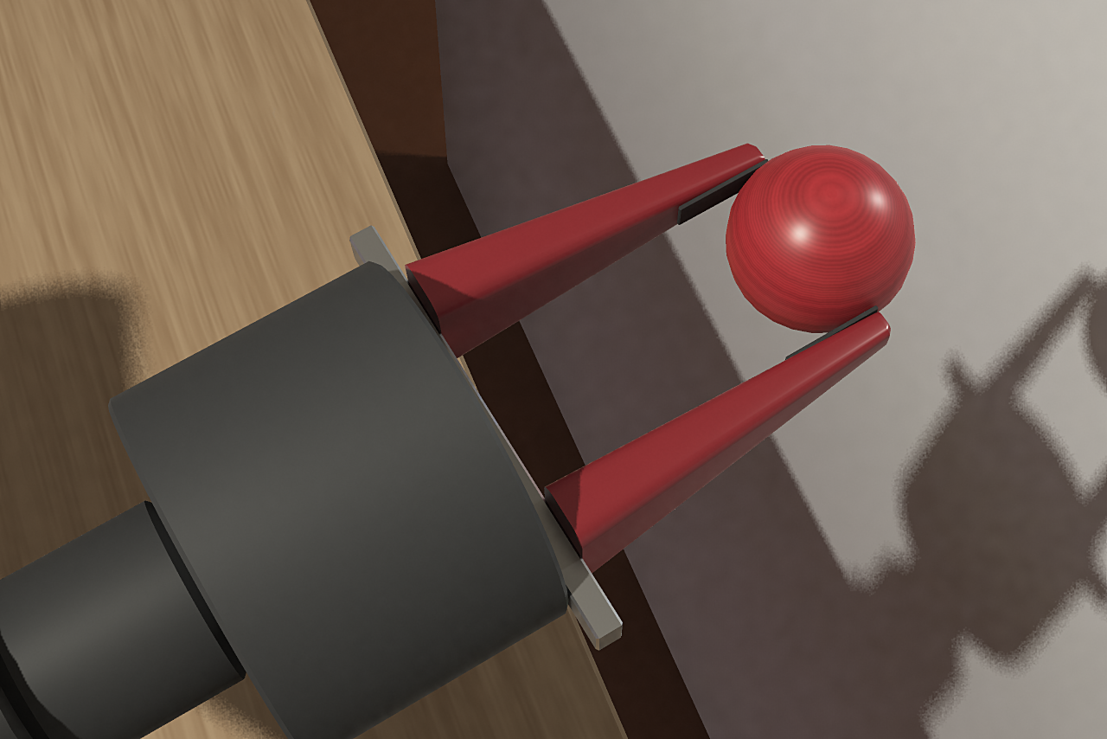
Question: If you stretched a string from the point at (732,261) straight to the ball near (820,238), how long would it be? Report lengths in inches.
Answer: 0.9 inches

Question: Pick the farther one: the point at (126,549) or the point at (801,562).
(1) the point at (126,549)
(2) the point at (801,562)
Answer: 2

Question: At what distance from the camera does the ball near (820,238) appear?
(1) 7.6 inches
(2) 13.3 inches
Answer: 2

Question: I'm checking: the point at (427,722) further than 50 inches from the camera?
(1) Yes
(2) No
Answer: 2

Question: Out of the point at (732,261) and the point at (325,453), which is closer in?
(1) the point at (325,453)
(2) the point at (732,261)
Answer: 1

